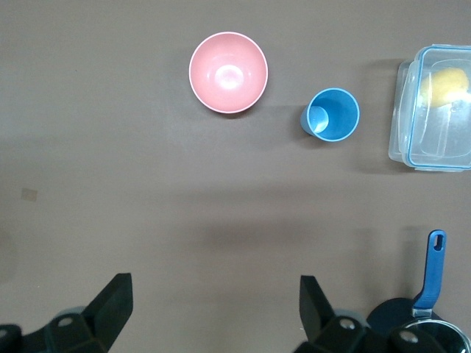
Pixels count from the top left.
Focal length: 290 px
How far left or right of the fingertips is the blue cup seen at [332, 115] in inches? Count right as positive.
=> 7.5
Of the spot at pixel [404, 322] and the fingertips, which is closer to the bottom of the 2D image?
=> the spot at pixel [404, 322]
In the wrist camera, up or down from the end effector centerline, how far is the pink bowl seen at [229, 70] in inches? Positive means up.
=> 8.4
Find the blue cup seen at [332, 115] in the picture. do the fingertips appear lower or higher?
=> lower
